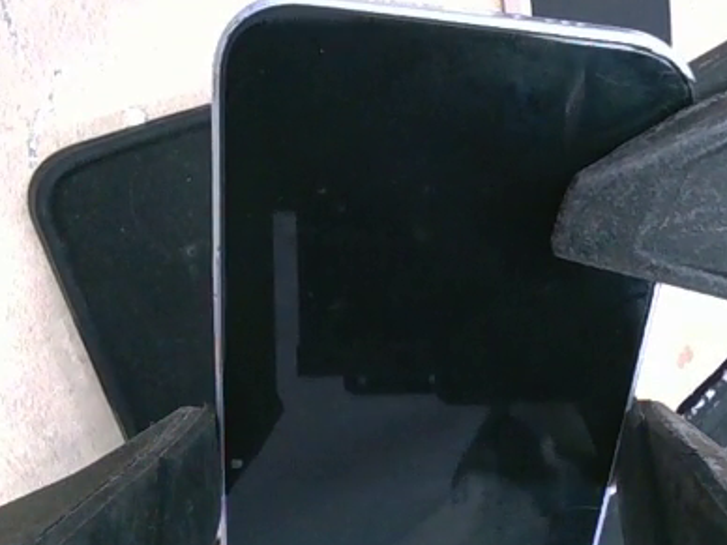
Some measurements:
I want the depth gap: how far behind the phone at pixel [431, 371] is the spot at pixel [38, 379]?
approx. 8.0 cm
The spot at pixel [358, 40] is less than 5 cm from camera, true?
nope
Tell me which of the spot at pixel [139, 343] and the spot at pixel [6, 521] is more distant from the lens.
the spot at pixel [139, 343]
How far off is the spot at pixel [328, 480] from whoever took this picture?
approx. 14.5 cm
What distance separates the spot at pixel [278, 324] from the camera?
approx. 13.2 cm
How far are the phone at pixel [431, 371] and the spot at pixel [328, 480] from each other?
approx. 2.9 cm
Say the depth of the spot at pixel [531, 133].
approx. 11.6 cm
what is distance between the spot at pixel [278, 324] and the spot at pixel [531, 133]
approx. 5.0 cm
